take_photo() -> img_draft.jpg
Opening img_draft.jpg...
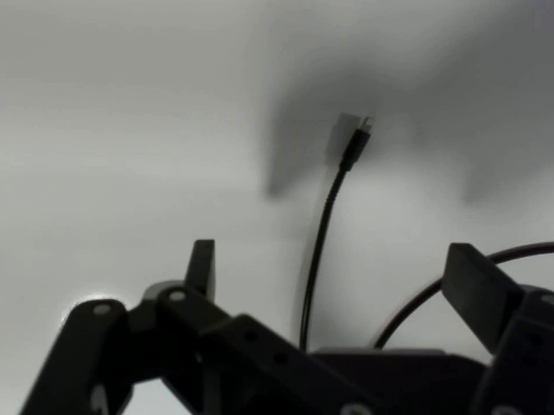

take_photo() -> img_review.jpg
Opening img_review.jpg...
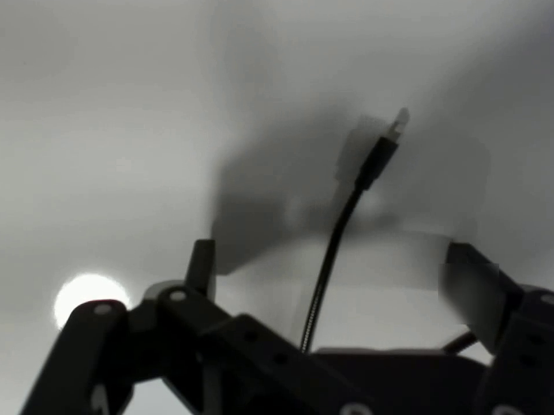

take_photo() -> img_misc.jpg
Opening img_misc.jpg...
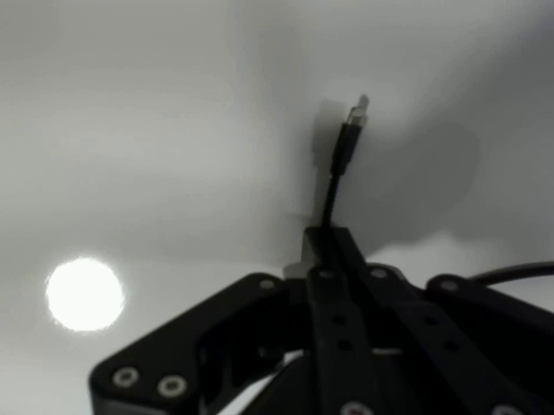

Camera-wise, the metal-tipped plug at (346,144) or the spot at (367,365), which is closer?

The spot at (367,365).

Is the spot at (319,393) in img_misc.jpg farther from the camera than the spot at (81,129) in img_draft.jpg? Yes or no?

No.

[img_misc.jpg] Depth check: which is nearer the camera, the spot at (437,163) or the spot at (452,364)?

The spot at (452,364).

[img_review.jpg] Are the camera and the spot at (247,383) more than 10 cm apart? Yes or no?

No.

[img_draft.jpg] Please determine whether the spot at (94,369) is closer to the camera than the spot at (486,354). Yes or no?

Yes.

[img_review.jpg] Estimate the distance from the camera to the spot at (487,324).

13.6 cm.

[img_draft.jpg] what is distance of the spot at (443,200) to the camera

21.0 cm.

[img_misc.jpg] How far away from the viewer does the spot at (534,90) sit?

16.4 cm.

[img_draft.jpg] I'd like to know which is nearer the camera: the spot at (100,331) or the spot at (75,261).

The spot at (100,331).

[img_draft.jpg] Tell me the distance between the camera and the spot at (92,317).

10.1 cm.

